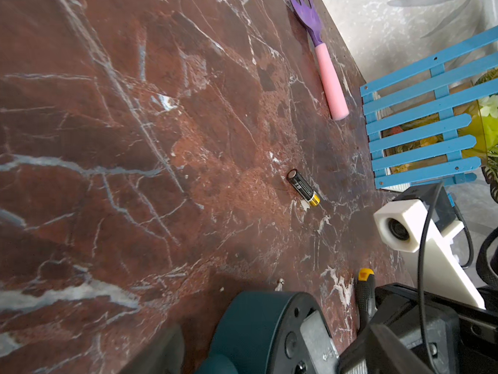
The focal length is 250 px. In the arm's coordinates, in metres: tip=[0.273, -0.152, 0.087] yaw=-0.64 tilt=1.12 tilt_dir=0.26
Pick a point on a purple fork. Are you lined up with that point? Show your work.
Purple fork: at (302, 4)
Spot straight below the gripper: (164, 322)
Offset right in the image ≈ 0.144 m
Offset up in the image ≈ 0.370 m
Image right, in the arm's axes = (cos(yaw), sin(yaw)) = (cos(-0.64), sin(-0.64)) = (0.802, -0.597)
Image up, in the arm's axes = (-sin(yaw), cos(yaw)) = (0.597, 0.802)
Move = offset right × image right + offset up × image up = 0.144 × (0.802, -0.597) + 0.370 × (0.597, 0.802) = (0.336, 0.211) m
New position = tip + move = (0.273, -0.152) + (0.336, 0.211) = (0.609, 0.059) m
Length of the move = √(0.336² + 0.211²) = 0.397 m
Lined up (within 0.02 m)? 0.397 ≥ 0.02, so no
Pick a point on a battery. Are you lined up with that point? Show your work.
Battery: at (302, 186)
Spot straight below the gripper: (164, 322)
Offset right in the image ≈ 0.131 m
Offset up in the image ≈ 0.111 m
Image right, in the arm's axes = (cos(yaw), sin(yaw)) = (cos(-0.64), sin(-0.64)) = (0.802, -0.597)
Image up, in the arm's axes = (-sin(yaw), cos(yaw)) = (0.597, 0.802)
Move = offset right × image right + offset up × image up = 0.131 × (0.802, -0.597) + 0.111 × (0.597, 0.802) = (0.171, 0.011) m
New position = tip + move = (0.273, -0.152) + (0.171, 0.011) = (0.444, -0.141) m
Length of the move = √(0.171² + 0.011²) = 0.171 m
Lined up (within 0.02 m)? 0.171 ≥ 0.02, so no
